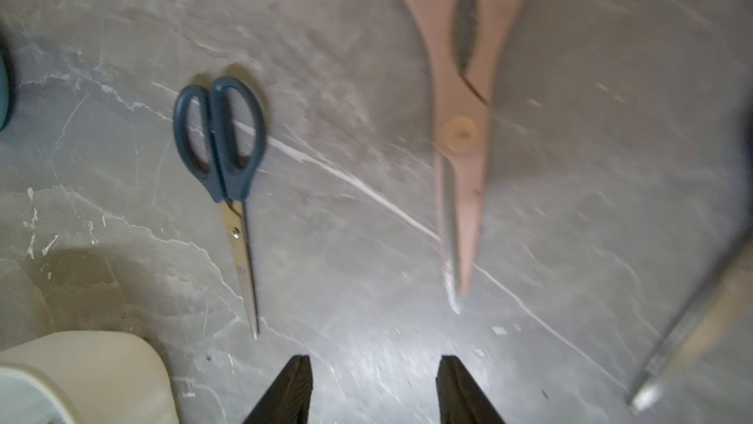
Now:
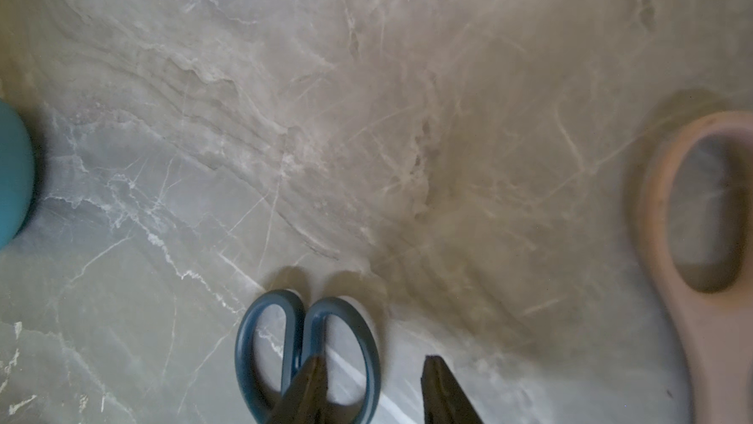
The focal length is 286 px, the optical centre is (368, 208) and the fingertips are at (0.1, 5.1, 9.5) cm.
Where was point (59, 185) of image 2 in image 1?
[27, 72]
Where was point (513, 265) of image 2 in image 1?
[330, 20]
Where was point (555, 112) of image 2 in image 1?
out of view
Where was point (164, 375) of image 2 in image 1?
[138, 183]
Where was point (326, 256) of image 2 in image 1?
[219, 57]
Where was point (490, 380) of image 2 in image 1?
[330, 103]
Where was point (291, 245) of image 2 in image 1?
[196, 57]
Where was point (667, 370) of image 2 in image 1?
[420, 57]
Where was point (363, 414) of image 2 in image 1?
[258, 150]
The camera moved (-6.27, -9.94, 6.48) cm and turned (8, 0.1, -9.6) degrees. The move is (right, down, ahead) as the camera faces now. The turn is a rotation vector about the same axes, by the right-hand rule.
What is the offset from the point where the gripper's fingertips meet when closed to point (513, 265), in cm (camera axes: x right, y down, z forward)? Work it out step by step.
Match in image 1: (330, 20)
Lens distortion: small, but non-square pixels can throw off triangulation
Depth ≈ 11.0 cm
Right of the camera = (x − centre x) × depth ÷ focal length = (513 − 368) × 11.0 ÷ 286 = 5.6 cm
Down from the camera = (y − centre y) × depth ÷ focal length = (265 − 208) × 11.0 ÷ 286 = 2.2 cm
Offset = (right, down, depth) − fingertips = (5.6, 2.2, 11.0) − (0.1, 5.1, 9.5) = (5.5, -2.9, 1.5) cm
Between the fingers? no
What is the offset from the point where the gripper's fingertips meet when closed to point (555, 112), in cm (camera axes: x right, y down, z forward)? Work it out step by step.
Match in image 1: out of view, so can't triangulate
Depth ≈ 10.9 cm
Right of the camera ≈ 7.1 cm
Down from the camera ≈ -3.4 cm
Offset = (right, down, depth) − fingertips = (7.1, -3.4, 10.9) − (0.1, 5.1, 9.5) = (7.0, -8.5, 1.4) cm
Between the fingers? no
